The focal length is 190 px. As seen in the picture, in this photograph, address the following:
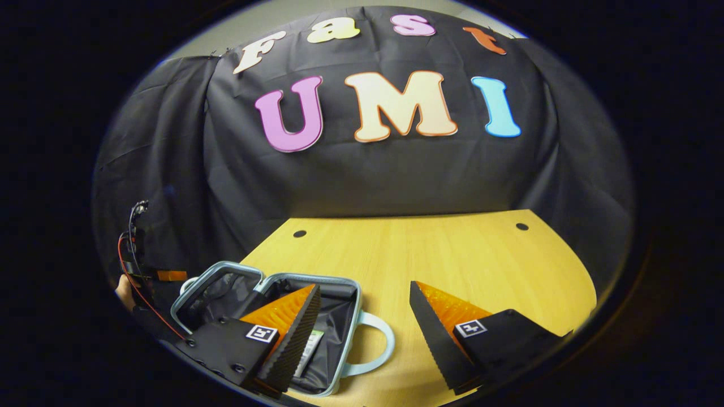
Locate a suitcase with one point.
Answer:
(345, 370)

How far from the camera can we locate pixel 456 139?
548mm

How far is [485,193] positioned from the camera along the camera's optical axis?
613 mm

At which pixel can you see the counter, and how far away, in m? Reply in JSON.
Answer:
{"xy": [452, 260], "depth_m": 0.447}

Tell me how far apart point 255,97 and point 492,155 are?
3.350 feet

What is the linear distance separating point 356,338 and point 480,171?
72.0 cm

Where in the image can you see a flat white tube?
(308, 347)

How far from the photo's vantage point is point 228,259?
737 millimetres

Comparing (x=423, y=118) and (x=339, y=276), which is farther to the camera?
(x=423, y=118)

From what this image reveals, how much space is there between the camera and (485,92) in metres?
0.444

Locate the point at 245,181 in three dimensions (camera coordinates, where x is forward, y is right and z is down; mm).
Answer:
(696, -538, -138)

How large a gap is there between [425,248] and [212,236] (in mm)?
962

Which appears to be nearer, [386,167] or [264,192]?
[386,167]

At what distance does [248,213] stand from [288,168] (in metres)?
0.363

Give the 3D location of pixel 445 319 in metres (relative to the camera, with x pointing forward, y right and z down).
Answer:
(0.083, 0.051, 0.077)

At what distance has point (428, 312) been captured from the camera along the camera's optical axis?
0.102 m

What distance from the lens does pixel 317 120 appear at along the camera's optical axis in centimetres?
56.0

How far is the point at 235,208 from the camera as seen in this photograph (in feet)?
2.496

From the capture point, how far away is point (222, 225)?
732mm

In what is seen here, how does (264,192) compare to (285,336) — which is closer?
(285,336)
